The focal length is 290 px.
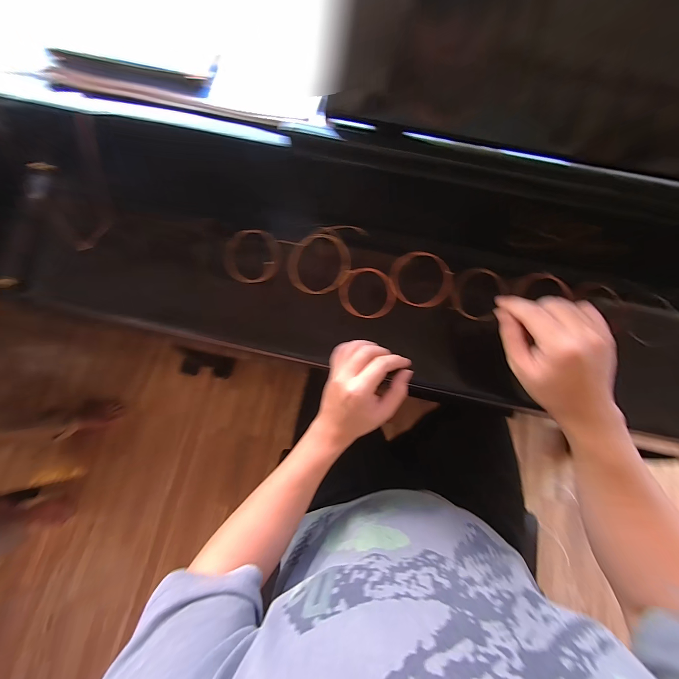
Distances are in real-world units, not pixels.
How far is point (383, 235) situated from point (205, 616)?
45.5 cm

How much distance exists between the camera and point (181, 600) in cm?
26.8

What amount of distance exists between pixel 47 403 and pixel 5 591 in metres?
0.59

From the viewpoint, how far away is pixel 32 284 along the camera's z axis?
16.07 inches

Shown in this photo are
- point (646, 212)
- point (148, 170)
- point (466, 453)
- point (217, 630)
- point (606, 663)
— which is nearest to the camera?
point (606, 663)

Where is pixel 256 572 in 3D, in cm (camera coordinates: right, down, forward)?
(-8.5, 23.7, 29.3)

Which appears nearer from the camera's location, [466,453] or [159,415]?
[466,453]

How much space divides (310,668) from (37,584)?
140.2 cm

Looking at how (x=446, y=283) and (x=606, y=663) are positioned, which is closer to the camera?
(x=606, y=663)

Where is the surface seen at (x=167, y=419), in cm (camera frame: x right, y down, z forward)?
(-62.1, 28.8, 103.9)

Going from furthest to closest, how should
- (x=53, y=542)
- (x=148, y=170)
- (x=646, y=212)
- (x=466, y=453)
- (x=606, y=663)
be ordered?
(x=53, y=542) → (x=466, y=453) → (x=148, y=170) → (x=646, y=212) → (x=606, y=663)

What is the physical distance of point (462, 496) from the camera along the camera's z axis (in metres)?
0.53

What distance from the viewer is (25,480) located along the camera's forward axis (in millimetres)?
1165

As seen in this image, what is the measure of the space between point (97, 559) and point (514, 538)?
126.9 cm

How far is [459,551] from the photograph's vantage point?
0.997 ft

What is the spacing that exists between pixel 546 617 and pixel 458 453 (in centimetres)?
35.4

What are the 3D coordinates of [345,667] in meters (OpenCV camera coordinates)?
(0.004, 0.191, 0.168)

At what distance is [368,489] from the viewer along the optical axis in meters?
0.56

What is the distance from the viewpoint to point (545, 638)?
0.19m

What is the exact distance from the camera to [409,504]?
1.289 ft

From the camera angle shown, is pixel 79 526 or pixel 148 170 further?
pixel 79 526

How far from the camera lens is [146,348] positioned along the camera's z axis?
3.457 ft

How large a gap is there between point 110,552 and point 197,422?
1.614 ft
